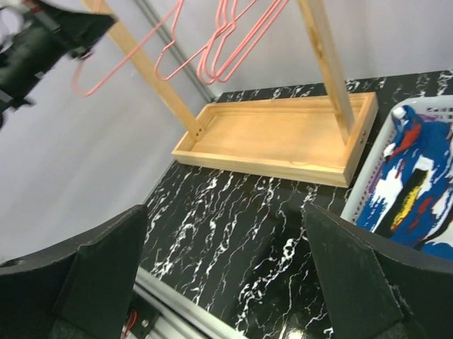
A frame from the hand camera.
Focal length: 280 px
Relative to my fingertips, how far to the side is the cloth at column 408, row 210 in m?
0.255 to the right
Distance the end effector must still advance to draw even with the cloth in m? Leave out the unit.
0.127
